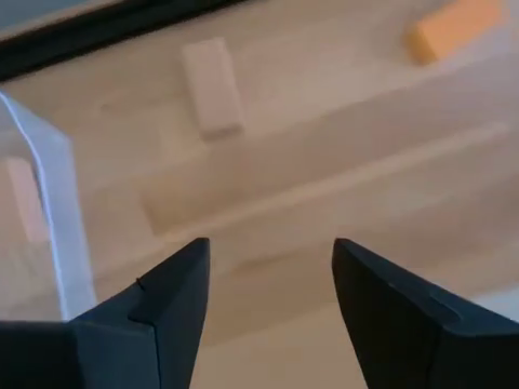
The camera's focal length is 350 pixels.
the orange block at <443, 32> distance from fingertips ... 27.5 centimeters.
